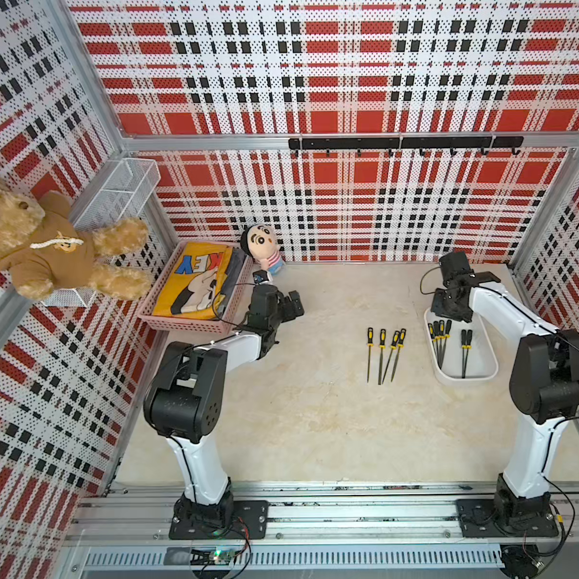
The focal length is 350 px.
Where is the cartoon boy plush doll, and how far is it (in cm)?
(259, 240), 110.6 cm
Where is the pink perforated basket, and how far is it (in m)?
(196, 324), 1.021 m
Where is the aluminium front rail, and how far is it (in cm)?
(367, 508), 77.5 cm
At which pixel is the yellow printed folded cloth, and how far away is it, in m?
(194, 286), 1.087 m
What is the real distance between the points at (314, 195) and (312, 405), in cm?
61.8
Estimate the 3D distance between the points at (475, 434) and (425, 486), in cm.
17.4
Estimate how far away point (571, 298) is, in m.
1.002
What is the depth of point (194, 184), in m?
1.039
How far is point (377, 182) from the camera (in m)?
1.047
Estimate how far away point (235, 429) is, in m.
0.894
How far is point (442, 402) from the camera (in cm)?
92.0
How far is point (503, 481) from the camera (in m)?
0.672
